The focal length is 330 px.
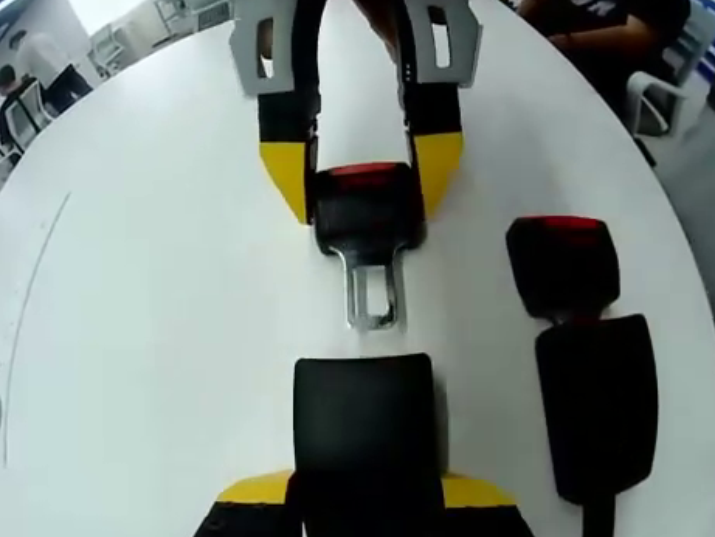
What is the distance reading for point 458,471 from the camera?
0.111 m

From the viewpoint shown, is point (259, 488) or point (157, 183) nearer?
point (259, 488)

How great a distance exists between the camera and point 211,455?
0.125 meters

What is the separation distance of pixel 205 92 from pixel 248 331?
27.6cm

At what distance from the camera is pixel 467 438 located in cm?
11.8

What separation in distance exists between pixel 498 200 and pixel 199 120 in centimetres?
25.7

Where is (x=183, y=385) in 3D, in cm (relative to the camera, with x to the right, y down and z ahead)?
(-8.9, 5.7, 14.3)

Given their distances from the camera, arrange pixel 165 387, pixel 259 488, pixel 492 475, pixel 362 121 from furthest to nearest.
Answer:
pixel 362 121 → pixel 165 387 → pixel 492 475 → pixel 259 488

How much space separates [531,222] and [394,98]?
0.498ft

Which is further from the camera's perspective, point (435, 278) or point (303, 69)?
point (435, 278)

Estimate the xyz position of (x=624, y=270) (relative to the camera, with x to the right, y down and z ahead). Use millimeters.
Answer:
(152, -5, 144)

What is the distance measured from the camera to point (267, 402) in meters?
0.135

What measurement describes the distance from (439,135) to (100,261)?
242 mm

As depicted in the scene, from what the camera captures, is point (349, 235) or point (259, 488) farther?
point (349, 235)

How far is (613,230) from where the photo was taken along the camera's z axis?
156 mm

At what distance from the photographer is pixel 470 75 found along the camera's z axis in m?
0.111

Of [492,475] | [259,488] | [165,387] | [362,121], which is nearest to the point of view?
[259,488]

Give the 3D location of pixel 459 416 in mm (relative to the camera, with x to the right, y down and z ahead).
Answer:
(43, 61, 123)

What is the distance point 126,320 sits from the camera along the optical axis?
16.6 centimetres

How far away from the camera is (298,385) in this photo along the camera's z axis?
10.8 centimetres

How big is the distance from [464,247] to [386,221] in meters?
0.044

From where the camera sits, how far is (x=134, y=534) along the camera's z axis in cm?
10.4

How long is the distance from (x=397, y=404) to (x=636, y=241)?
0.182 m
